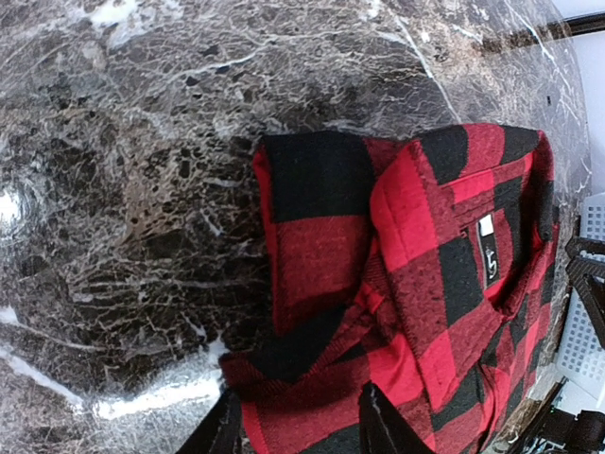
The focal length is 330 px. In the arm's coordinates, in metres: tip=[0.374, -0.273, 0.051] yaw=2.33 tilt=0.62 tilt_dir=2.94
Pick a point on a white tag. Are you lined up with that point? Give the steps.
White tag: at (486, 224)
Spot straight below the gripper: (299, 397)
Gap right in the image ≈ 0.110 m
Gap up in the image ≈ 0.050 m
Image right, in the arm's axes = (cos(yaw), sin(yaw)) = (cos(2.33), sin(2.33)) = (-0.688, 0.725)
Image up, in the arm's axes = (-sin(yaw), cos(yaw)) = (-0.725, -0.688)
Move = gap right × image right + gap up × image up = 0.110 × (-0.688, 0.725) + 0.050 × (-0.725, -0.688) = (-0.112, 0.045) m
Target = tip + move = (0.374, -0.273) + (-0.112, 0.045) = (0.262, -0.228) m
Distance to move = √((-0.112)² + 0.045²) = 0.121 m
Lined up (within 0.02 m)? 0.121 ≥ 0.02, so no
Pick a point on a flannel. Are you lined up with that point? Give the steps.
Flannel: at (412, 248)
Spot straight below the gripper: (299, 397)
Gap right in the image ≈ 0.041 m
Gap up in the image ≈ 0.046 m
Image right, in the arm's axes = (cos(yaw), sin(yaw)) = (cos(2.33), sin(2.33)) = (-0.688, 0.725)
Image up, in the arm's axes = (-sin(yaw), cos(yaw)) = (-0.725, -0.688)
Move = gap right × image right + gap up × image up = 0.041 × (-0.688, 0.725) + 0.046 × (-0.725, -0.688) = (-0.062, -0.002) m
Target = tip + move = (0.374, -0.273) + (-0.062, -0.002) = (0.312, -0.275) m
Distance to move = √((-0.062)² + (-0.002)²) = 0.062 m
Lined up (within 0.02 m)? 0.062 ≥ 0.02, so no
